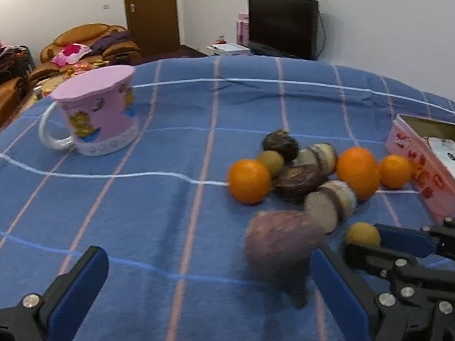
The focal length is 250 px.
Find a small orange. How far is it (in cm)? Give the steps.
Pixel: (249, 178)
Endpoints: (249, 159), (249, 204)
Apparent size = 204 - 159 = 45 px
Actual size ≈ 3.6 cm
Distance from the camera = focal length · actual size / apparent size = 250 · 3.6 / 45 = 20.0 cm
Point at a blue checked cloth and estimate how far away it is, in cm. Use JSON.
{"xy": [180, 339], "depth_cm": 11.8}
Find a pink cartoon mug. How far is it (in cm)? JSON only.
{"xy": [94, 101], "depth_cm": 22.2}
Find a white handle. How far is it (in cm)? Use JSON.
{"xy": [52, 142], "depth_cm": 25.4}
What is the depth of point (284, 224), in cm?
12.8
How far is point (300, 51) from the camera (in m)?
1.419
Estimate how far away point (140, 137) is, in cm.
28.8
